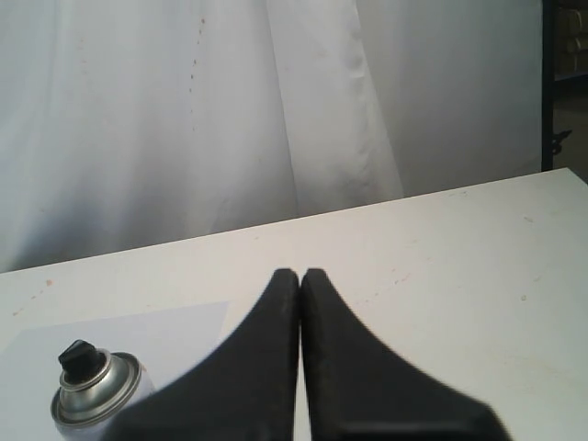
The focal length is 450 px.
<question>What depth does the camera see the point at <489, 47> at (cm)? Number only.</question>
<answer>71.8</answer>
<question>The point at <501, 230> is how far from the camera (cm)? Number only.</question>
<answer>56.9</answer>
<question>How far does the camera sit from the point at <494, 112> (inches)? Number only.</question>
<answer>29.5</answer>
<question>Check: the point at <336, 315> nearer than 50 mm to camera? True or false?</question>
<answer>False</answer>
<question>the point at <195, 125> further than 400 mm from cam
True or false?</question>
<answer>True</answer>
